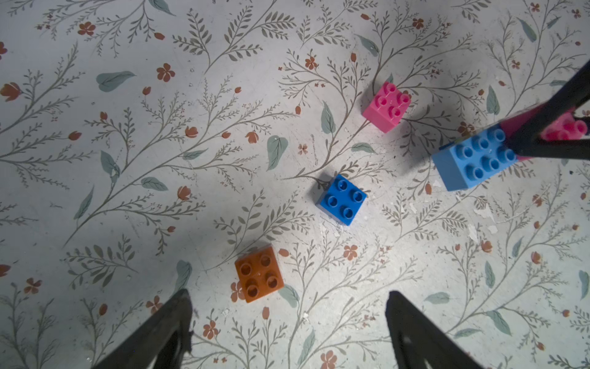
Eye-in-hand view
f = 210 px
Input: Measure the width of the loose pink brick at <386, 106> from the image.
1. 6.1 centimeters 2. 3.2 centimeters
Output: 2
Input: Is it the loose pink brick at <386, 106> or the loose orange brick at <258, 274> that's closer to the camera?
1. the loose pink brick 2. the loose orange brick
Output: 2
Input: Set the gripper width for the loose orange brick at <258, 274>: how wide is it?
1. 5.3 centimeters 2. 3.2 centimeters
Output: 2
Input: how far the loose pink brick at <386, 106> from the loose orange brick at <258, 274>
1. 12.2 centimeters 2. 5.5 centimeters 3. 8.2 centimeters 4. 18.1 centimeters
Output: 4
